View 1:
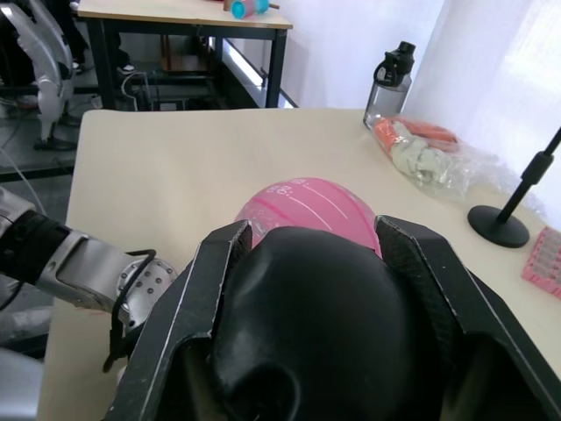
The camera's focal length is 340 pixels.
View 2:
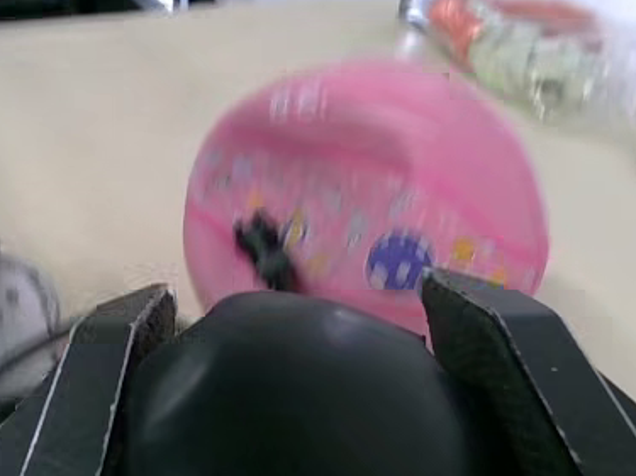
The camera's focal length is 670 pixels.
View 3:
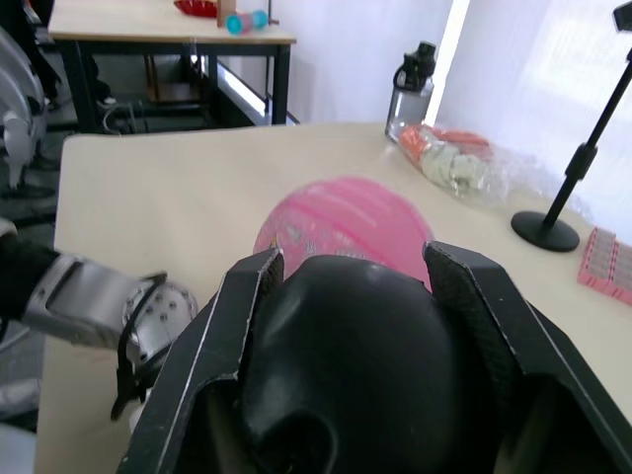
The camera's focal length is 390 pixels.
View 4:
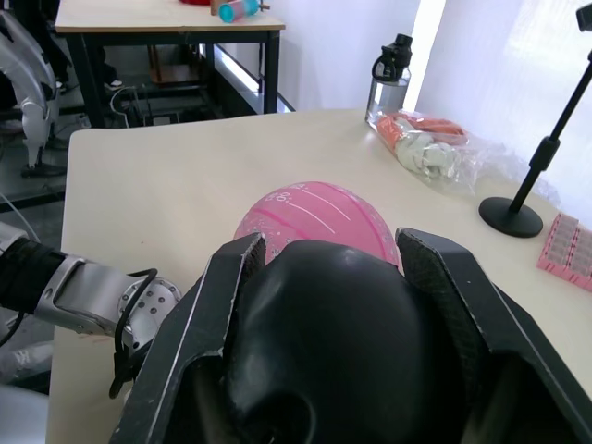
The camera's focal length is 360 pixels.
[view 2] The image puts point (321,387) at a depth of 6.6 centimeters.
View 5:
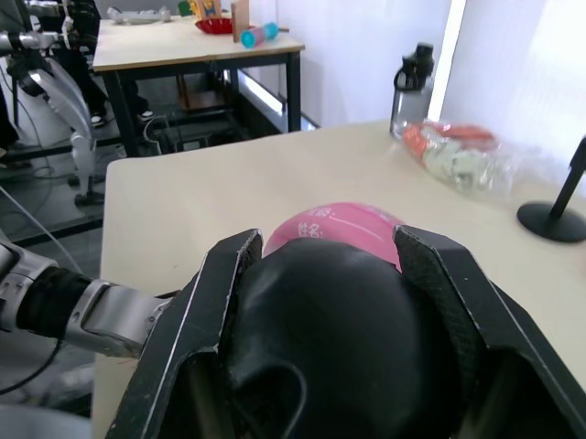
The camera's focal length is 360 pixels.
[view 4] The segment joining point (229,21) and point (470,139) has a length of 112.8 centimeters.
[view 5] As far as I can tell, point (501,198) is 63.3 centimeters from the camera.
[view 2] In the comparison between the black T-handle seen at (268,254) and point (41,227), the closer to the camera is the black T-handle seen at (268,254).
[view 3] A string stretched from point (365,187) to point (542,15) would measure 70.7 centimeters.
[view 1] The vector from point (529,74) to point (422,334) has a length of 86.5 centimeters.
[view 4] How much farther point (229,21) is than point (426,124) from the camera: 65.7 centimeters.
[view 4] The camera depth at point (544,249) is 56.1 centimeters.
